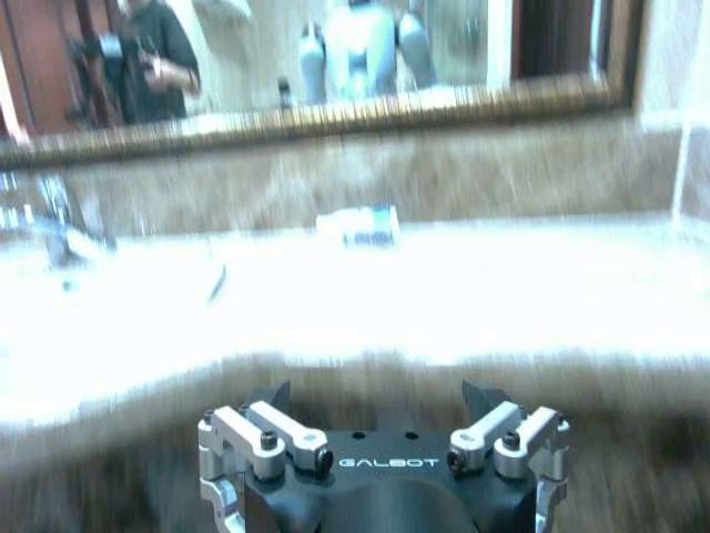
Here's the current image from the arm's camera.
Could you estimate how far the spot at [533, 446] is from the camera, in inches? 5.2 inches
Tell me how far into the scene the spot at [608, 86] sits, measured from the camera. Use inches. 21.1 inches
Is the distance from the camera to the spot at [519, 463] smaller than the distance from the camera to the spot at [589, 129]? yes
